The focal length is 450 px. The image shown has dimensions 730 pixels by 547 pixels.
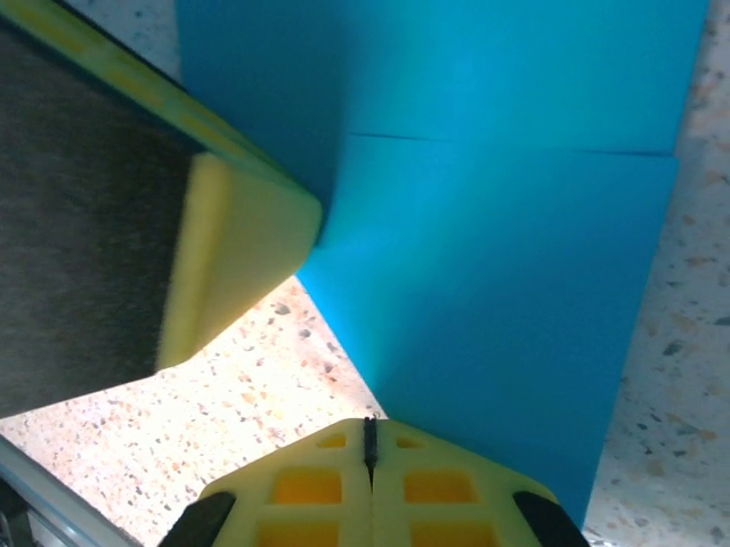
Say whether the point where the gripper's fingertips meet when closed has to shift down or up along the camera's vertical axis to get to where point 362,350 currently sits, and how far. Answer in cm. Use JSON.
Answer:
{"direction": "up", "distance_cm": 1.9}

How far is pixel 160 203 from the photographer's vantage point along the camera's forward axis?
0.055 m

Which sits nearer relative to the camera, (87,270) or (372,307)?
(87,270)

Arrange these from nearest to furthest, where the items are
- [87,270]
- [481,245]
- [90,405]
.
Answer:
[87,270] < [481,245] < [90,405]

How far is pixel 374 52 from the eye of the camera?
7.9 centimetres

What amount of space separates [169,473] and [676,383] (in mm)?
159

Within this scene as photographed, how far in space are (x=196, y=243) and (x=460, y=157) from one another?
0.046 m

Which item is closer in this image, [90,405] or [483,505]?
[483,505]

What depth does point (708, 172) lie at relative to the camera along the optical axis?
0.062 meters

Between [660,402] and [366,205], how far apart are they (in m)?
0.062

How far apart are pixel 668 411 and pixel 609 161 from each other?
43 millimetres

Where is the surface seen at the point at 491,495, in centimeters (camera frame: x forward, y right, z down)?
(6.2, 1.7, 3.0)

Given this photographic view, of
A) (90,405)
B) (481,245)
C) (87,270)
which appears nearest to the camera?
(87,270)

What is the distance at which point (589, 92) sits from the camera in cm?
6.5

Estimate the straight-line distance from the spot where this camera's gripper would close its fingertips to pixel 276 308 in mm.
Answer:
40

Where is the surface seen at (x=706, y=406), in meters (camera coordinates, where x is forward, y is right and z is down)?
(0.071, 0.054, 0.021)

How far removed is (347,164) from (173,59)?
0.171 feet

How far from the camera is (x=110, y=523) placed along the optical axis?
0.656 feet

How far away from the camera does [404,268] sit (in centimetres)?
8.8

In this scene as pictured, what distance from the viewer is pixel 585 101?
66 mm

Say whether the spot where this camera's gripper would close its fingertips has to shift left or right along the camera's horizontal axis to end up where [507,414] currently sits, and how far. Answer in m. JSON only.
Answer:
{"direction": "right", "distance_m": 0.026}

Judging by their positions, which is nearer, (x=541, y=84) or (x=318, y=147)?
(x=541, y=84)

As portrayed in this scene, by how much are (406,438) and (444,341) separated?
0.78 inches

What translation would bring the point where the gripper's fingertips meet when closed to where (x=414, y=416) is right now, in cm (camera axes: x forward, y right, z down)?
(0.4, 0.9, -0.5)

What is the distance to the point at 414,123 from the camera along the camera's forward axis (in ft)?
0.261

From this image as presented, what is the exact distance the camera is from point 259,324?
11.4cm

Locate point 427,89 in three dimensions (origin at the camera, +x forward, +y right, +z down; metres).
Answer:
(0.077, 0.010, -0.033)
